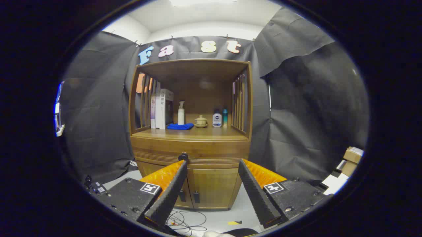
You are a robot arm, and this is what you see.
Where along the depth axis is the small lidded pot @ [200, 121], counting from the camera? 68.1cm.
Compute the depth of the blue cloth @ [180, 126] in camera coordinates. 61.2cm.
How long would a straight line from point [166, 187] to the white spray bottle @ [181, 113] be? 66.7cm.
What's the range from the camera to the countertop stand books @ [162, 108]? 57.2cm.
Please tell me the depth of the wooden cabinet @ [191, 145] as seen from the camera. 40.4cm.
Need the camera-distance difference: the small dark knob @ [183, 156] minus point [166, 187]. 29.5cm.
